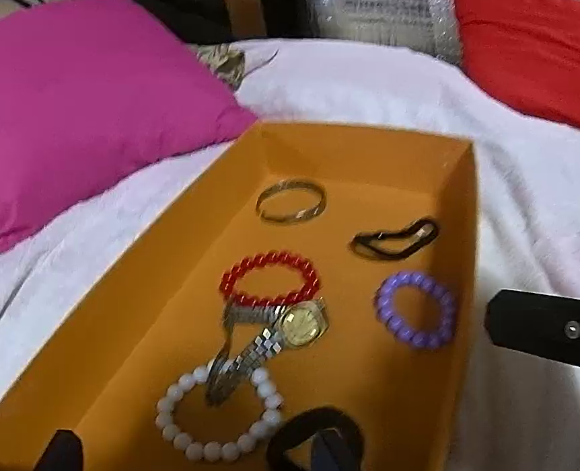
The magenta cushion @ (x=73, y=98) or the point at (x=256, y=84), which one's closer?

the magenta cushion @ (x=73, y=98)

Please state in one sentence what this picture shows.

The picture shows an open orange box holding a wristwatch and several bracelets, placed on a white cloth surface.

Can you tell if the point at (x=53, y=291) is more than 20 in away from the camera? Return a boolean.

false

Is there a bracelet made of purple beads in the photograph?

Yes, there is.

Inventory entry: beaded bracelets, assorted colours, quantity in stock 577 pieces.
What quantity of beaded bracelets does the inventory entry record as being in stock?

The inventory entry records 577 pieces in stock.

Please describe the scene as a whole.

An open orange box rests on white fabric and contains a wristwatch, red, white and purple beaded bracelets, and several other bands. A magenta cushion lies to the left, and a red object is visible at the upper right. Dark parts, probably belonging to the gripper, appear at the edges of the view.

